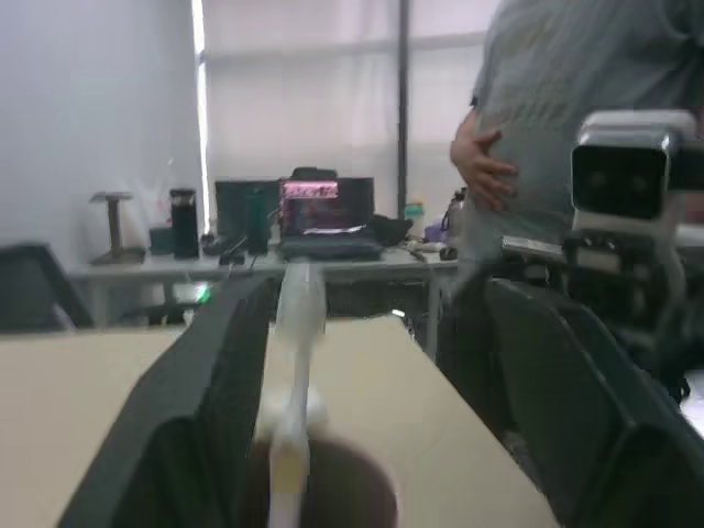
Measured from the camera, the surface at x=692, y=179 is 19.3 centimetres away.
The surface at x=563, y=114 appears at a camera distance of 78.8 centimetres.
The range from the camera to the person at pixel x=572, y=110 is 77.8 centimetres.
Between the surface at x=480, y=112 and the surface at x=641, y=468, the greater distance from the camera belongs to the surface at x=480, y=112.
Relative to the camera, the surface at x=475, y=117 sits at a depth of 92.5 centimetres.
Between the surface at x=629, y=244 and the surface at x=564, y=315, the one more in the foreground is the surface at x=564, y=315.
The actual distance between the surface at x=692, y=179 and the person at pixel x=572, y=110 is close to 68.0 centimetres.
